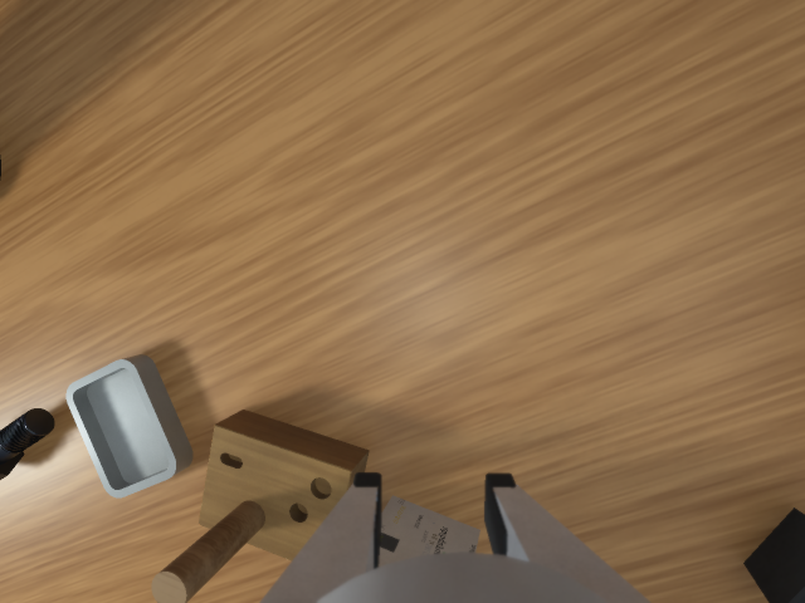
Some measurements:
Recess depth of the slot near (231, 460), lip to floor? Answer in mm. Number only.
8
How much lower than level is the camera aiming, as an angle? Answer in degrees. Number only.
74
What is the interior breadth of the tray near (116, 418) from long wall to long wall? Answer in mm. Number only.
49
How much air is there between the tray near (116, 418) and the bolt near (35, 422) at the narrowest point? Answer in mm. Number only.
26
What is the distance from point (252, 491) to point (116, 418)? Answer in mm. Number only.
116
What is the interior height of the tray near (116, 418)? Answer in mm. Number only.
11
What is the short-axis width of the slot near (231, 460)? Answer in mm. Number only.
7
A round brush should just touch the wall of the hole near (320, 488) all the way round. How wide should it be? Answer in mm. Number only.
12
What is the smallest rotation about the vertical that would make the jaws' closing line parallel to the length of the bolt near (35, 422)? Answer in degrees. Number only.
31
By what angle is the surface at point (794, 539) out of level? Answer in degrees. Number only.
90
